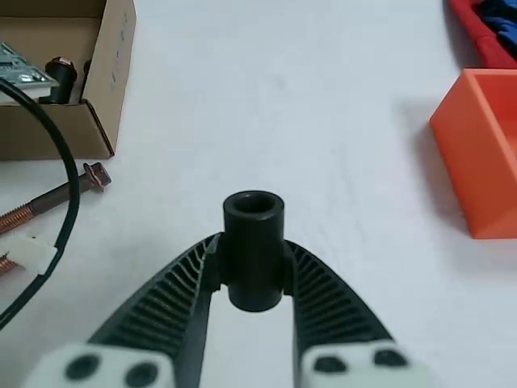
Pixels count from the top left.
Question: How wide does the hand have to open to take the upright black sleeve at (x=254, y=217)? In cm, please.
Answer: The estimated width of the upright black sleeve at (x=254, y=217) is 2.2 centimetres.

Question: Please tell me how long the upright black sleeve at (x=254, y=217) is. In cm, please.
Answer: Along its longest axis, the upright black sleeve at (x=254, y=217) measures 4.4 centimetres.

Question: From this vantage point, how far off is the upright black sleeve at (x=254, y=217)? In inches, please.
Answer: The upright black sleeve at (x=254, y=217) is at a depth of 4.6 inches.

